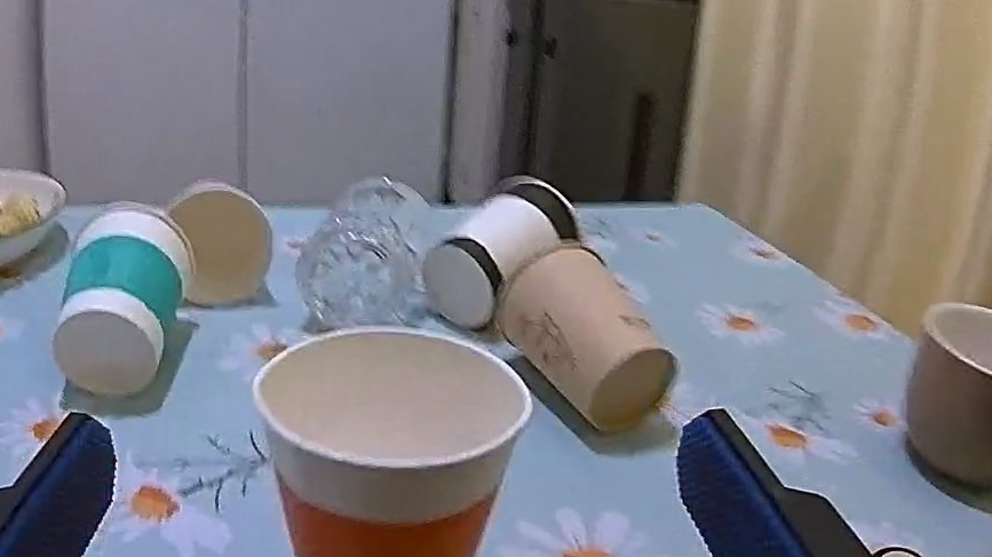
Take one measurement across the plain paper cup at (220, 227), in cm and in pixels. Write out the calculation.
Real size ≈ 7.9 cm
Edge pixels: (209, 182), (239, 303)
Size in the image = √((239 - 209)² + (303 - 182)²) = 125 px
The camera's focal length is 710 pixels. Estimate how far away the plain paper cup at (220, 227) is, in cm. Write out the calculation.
Distance from the camera = focal length · real size / size in the image = 710 · 7.9 / 125 = 44.9 cm
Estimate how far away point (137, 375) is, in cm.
32.8
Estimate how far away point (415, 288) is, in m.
0.433
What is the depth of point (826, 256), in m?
1.099
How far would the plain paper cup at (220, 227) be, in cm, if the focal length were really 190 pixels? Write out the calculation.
Distance from the camera = focal length · real size / size in the image = 190 · 7.9 / 125 = 12.0 cm
